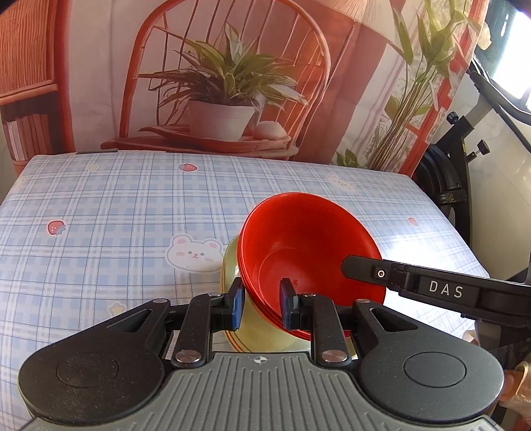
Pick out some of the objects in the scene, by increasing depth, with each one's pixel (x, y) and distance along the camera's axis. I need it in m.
- printed fabric backdrop: [367, 84], 0.501 m
- black exercise bike: [442, 173], 0.752 m

